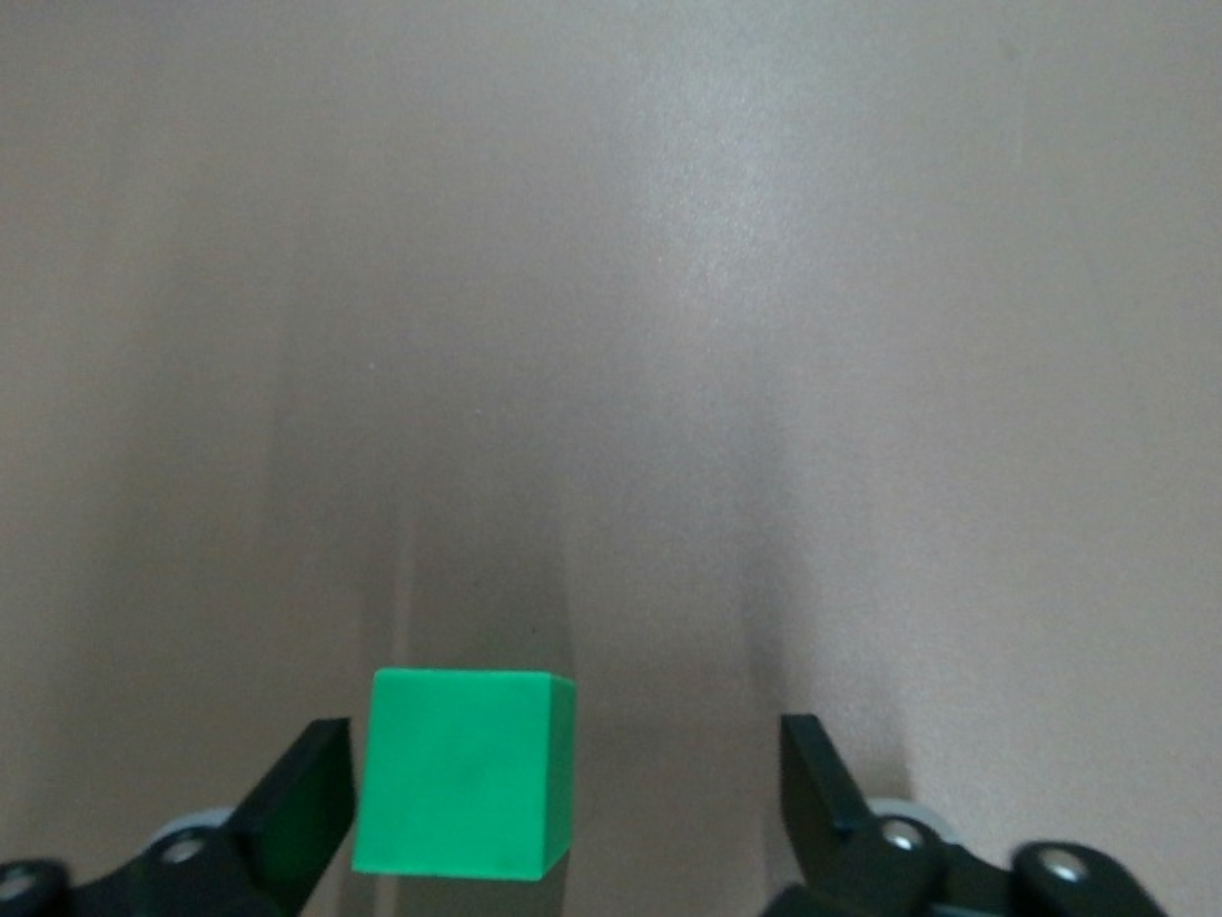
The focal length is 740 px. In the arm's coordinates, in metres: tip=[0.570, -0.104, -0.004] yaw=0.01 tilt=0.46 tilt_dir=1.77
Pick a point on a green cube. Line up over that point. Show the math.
Green cube: at (468, 753)
Going straight down, the gripper lands at: (566, 730)
Gap right in the image ~ -0.012 m
Gap up in the image ~ -0.003 m
Image right, in the arm's axes = (cos(yaw), sin(yaw)) = (cos(0.01), sin(0.01)) = (1.000, 0.010)
Image up, in the arm's axes = (-sin(yaw), cos(yaw)) = (-0.010, 1.000)
Move = gap right * image right + gap up * image up = -0.012 * (1.000, 0.010) + (-0.003) * (-0.010, 1.000) = (-0.012, -0.003) m
Target = tip + move = (0.570, -0.104) + (-0.012, -0.003) = (0.558, -0.107) m
Length of the move = sqrt((-0.012)**2 + (-0.003)**2) = 0.012 m
Lined up before the move (within 0.02 m)? 0.012 < 0.02, so yes
